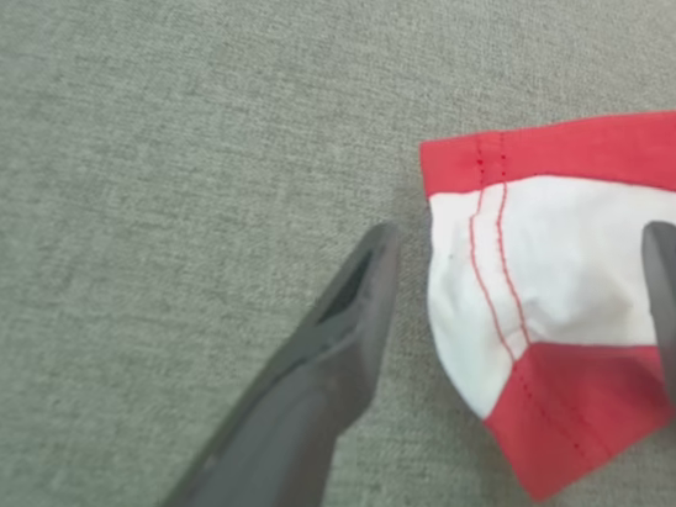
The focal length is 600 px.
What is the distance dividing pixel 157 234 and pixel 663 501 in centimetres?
12.4

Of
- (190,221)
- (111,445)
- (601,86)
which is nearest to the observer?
(111,445)

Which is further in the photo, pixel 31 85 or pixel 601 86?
pixel 601 86

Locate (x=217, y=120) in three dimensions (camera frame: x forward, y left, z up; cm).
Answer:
(15.9, 2.8, 3.3)

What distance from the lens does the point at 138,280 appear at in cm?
13.5

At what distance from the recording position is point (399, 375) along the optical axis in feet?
0.424

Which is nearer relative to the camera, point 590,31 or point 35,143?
point 35,143

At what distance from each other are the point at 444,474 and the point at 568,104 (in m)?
0.125

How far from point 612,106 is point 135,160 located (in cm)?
14.4

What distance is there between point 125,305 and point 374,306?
6.0 cm

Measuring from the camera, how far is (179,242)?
0.140m

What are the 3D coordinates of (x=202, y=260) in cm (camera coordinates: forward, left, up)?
(13.9, 2.7, -0.1)

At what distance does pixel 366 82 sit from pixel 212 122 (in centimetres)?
4.4

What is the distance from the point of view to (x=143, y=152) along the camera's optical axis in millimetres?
151

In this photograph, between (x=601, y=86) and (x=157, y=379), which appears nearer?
(x=157, y=379)

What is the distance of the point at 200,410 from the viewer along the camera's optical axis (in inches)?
4.87

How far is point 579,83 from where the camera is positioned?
19.2 centimetres

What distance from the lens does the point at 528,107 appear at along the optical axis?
18.0cm

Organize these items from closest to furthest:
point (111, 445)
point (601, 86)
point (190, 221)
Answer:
1. point (111, 445)
2. point (190, 221)
3. point (601, 86)

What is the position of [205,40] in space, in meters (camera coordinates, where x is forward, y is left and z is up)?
(0.174, 0.034, 0.058)

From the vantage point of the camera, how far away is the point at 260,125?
160 millimetres

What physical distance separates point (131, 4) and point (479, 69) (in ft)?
0.325

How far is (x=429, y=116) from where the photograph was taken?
17.1cm
